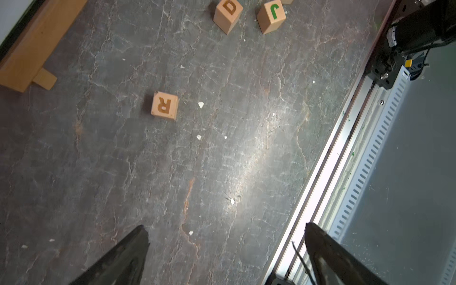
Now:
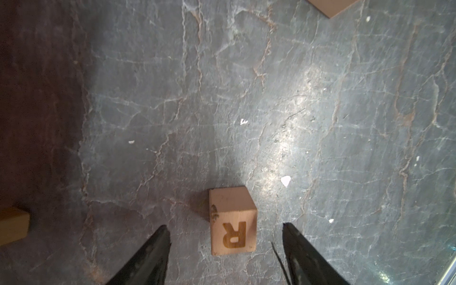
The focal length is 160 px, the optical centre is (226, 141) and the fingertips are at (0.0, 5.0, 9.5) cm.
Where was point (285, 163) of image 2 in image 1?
[201, 94]
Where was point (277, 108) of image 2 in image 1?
[200, 66]
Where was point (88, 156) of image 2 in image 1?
[99, 59]
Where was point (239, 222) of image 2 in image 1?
[167, 99]
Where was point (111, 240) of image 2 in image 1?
[95, 109]
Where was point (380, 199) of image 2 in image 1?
[254, 132]
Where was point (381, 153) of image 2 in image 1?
[253, 105]
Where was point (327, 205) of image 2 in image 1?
[223, 127]
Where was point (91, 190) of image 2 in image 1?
[94, 77]
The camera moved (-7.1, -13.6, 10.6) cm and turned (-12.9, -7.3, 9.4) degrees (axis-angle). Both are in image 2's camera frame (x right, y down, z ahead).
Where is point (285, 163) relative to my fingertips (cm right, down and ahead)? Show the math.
Same point in image 1: (201, 94)
Lens distortion: small
Without the rotation = (201, 94) rotated by (12.9, 7.3, -9.4) degrees = (209, 56)
Parallax in y = 56 - 163 = -107 px
Pixels from centre = 56 - 141 = -85 px
Depth = (focal length * move down - pixels from centre * move ahead) / parallax = (160 * (-13.6) - (-85) * 10.6) / (-107) = (-2176 - (-901)) / (-107) = -1275 / (-107) = 11.9 cm
Right of the camera ~ 4.4 cm
Down from the camera ~ 1.5 cm
From the fingertips = (right, down, depth) - fingertips = (4.4, 1.5, 11.9) - (0.0, 5.0, 9.5) = (4.4, -3.5, 2.4) cm
If I closed now, would that point be between the fingertips? no
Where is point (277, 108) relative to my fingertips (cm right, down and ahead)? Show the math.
Same point in image 1: (200, 66)
Lens distortion: small, but non-square pixels can throw off triangulation
Estimated depth ~ 12.0 cm
Right of the camera ~ 3.9 cm
Down from the camera ~ -2.3 cm
From the fingertips = (right, down, depth) - fingertips = (3.9, -2.3, 12.0) - (0.0, 5.0, 9.5) = (3.9, -7.3, 2.5) cm
If I closed now, would that point be between the fingertips? no
